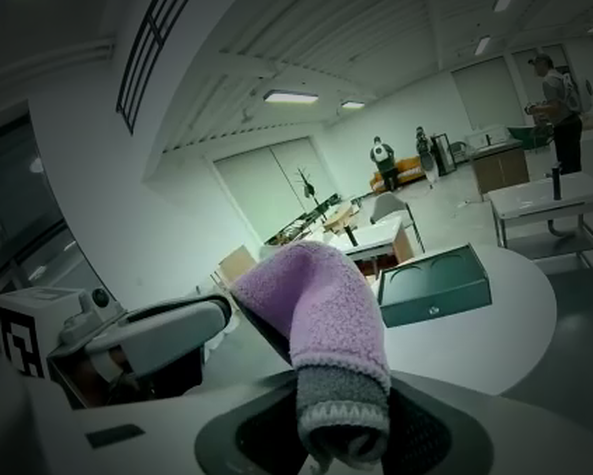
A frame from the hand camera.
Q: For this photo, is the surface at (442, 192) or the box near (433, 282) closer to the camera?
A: the box near (433, 282)
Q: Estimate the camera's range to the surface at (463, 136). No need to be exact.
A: 13ft
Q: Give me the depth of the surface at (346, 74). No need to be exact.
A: 12ft
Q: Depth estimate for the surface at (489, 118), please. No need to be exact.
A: 11ft
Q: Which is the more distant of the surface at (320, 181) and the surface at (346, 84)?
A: the surface at (320, 181)
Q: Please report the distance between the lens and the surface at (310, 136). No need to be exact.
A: 20ft
